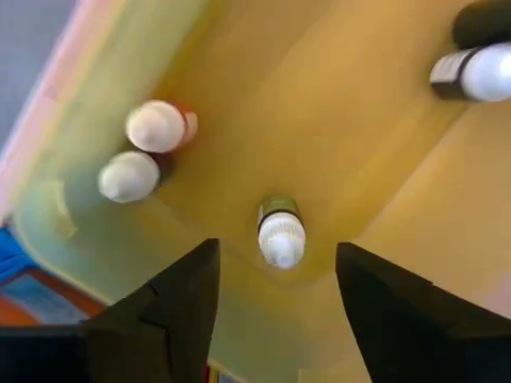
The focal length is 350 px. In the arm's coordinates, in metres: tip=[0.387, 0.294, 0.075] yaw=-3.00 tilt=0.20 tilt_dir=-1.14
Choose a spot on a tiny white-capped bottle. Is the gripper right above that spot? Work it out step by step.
Tiny white-capped bottle: at (161, 122)
Where the gripper would land: (278, 242)
Gap right in the picture ≈ -0.038 m
Gap up in the picture ≈ 0.042 m
Picture right, in the arm's axes = (cos(yaw), sin(yaw)) = (cos(-3.00), sin(-3.00)) = (-0.990, -0.141)
Picture up, in the arm's axes = (-sin(yaw), cos(yaw)) = (0.141, -0.990)
Move = gap right × picture right + gap up × picture up = -0.038 × (-0.990, -0.141) + 0.042 × (0.141, -0.990) = (0.044, -0.036) m
Goal = tip + move = (0.387, 0.294) + (0.044, -0.036) = (0.431, 0.258) m
Length of the move = √(0.044² + (-0.036)²) = 0.057 m
Lined up (within 0.02 m)? 0.057 ≥ 0.02, so no
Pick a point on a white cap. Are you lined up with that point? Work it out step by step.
White cap: at (130, 175)
Where the gripper would land: (278, 242)
Gap right in the picture ≈ -0.049 m
Gap up in the picture ≈ 0.025 m
Picture right, in the arm's axes = (cos(yaw), sin(yaw)) = (cos(-3.00), sin(-3.00)) = (-0.990, -0.141)
Picture up, in the arm's axes = (-sin(yaw), cos(yaw)) = (0.141, -0.990)
Move = gap right × picture right + gap up × picture up = -0.049 × (-0.990, -0.141) + 0.025 × (0.141, -0.990) = (0.052, -0.018) m
Goal = tip + move = (0.387, 0.294) + (0.052, -0.018) = (0.439, 0.276) m
Length of the move = √(0.052² + (-0.018)²) = 0.055 m
Lined up (within 0.02 m)? 0.055 ≥ 0.02, so no
